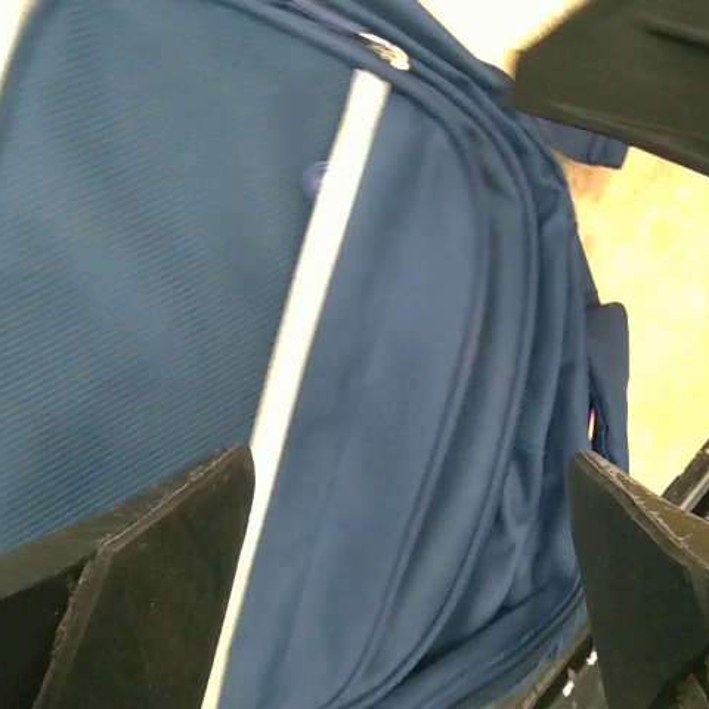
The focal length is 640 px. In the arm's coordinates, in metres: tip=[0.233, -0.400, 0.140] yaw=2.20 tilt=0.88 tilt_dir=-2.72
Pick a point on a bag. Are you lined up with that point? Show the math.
Bag: at (269, 262)
Where the gripper would land, going straight down: (359, 426)
Gap right in the image ~ -0.033 m
Gap up in the image ~ 0.058 m
Image right, in the arm's axes = (cos(yaw), sin(yaw)) = (cos(2.20), sin(2.20)) = (-0.589, 0.808)
Image up, in the arm's axes = (-sin(yaw), cos(yaw)) = (-0.808, -0.589)
Move = gap right * image right + gap up * image up = -0.033 * (-0.589, 0.808) + 0.058 * (-0.808, -0.589) = (-0.027, -0.061) m
Goal = tip + move = (0.233, -0.400) + (-0.027, -0.061) = (0.206, -0.461) m
Length of the move = sqrt((-0.027)**2 + (-0.061)**2) = 0.067 m
Lined up (within 0.02 m)? 0.067 >= 0.02, so no
